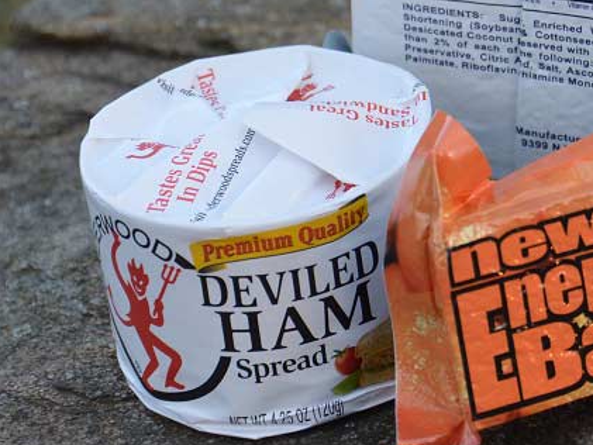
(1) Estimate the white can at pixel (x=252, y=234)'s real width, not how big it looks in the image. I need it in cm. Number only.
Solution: 7.5
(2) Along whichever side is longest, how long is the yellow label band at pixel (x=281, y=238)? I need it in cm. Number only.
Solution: 3.4
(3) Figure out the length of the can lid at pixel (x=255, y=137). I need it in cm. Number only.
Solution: 6.9
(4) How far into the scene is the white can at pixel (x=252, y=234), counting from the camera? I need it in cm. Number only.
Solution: 45.6
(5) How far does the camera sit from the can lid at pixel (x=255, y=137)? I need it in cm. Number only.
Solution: 48.0
